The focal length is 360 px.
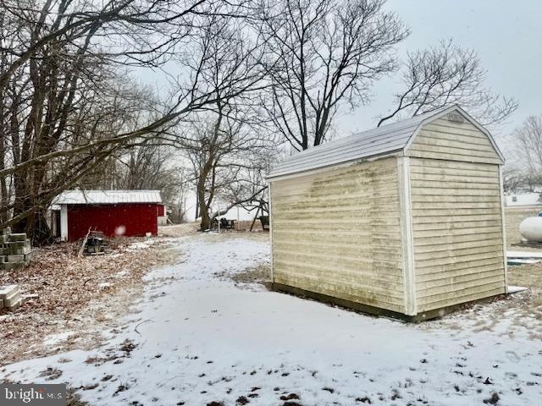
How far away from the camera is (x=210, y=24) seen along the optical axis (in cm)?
489

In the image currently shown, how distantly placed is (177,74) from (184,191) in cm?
4100

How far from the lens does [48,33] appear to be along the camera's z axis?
4926 millimetres

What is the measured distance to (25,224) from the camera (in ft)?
52.5

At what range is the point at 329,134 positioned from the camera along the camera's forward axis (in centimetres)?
2483

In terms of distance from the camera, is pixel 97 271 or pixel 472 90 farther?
pixel 472 90

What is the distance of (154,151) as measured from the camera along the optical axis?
35.0 m

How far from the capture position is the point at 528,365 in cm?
388

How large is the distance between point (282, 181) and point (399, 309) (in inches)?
161

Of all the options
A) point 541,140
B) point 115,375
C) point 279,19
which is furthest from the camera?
point 541,140

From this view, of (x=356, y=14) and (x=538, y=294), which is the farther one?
(x=356, y=14)

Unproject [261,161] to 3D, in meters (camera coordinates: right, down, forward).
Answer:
(-0.61, -2.57, 22.70)

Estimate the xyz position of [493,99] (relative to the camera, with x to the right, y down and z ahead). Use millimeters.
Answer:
(10158, -4740, 16562)

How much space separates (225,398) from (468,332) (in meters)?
3.61

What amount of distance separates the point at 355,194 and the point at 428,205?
4.22ft

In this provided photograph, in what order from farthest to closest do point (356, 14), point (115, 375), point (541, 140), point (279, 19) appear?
point (541, 140) → point (356, 14) → point (279, 19) → point (115, 375)

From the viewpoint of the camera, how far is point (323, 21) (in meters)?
17.7

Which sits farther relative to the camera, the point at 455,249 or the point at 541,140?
the point at 541,140

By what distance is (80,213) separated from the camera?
21453 mm

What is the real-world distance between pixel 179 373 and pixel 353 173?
4471 mm

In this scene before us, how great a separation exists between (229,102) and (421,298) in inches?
182

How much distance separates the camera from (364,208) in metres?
6.57

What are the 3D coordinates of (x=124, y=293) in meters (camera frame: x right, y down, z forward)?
(-3.55, 2.19, 8.80)
